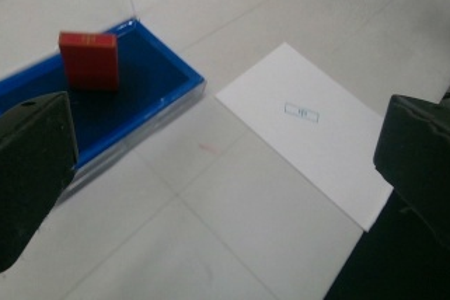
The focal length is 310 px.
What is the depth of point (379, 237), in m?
0.21
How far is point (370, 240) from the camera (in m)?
0.21
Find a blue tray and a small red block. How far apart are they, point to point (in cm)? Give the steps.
Blue tray: at (139, 96), depth ≈ 21.7 cm
Small red block: at (89, 60), depth ≈ 18.7 cm
Difference across the image ≈ 3.1 cm
Depth difference = 21.7 − 18.7 = 3.0 cm
Distance = √(difference across the image² + depth difference²) = √(3.1² + 3.0²) = 4.3 cm
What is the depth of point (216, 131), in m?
0.23
